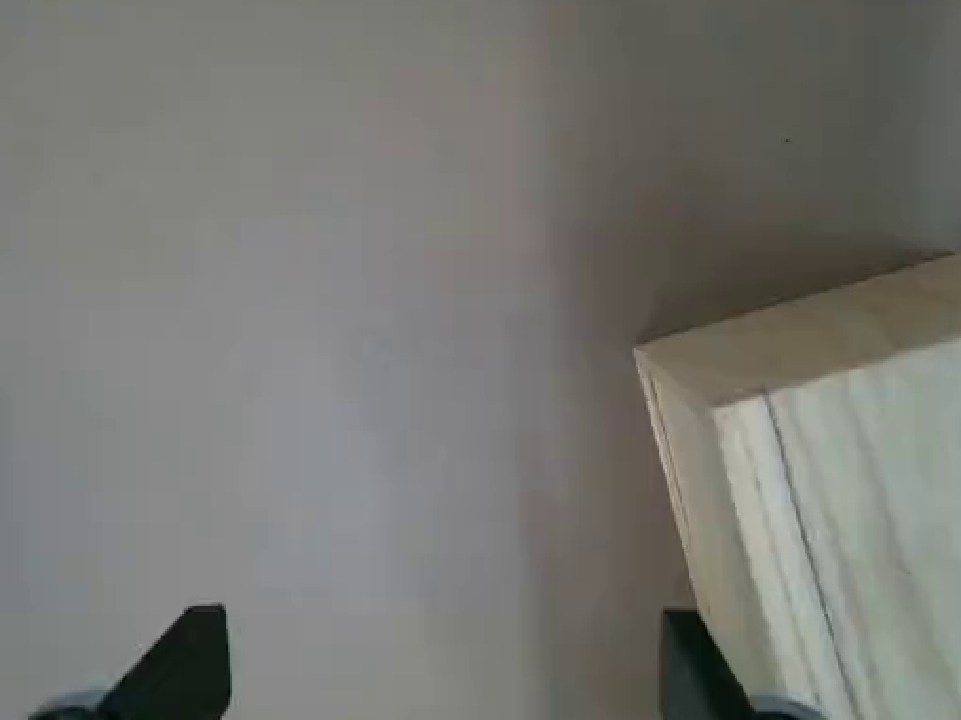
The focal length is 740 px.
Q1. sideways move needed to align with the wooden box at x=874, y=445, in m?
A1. 0.20 meters right

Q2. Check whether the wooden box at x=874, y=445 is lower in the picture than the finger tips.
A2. no

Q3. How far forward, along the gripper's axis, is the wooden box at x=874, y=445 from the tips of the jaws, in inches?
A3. 9 inches

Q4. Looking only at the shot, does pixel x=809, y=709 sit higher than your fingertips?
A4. no

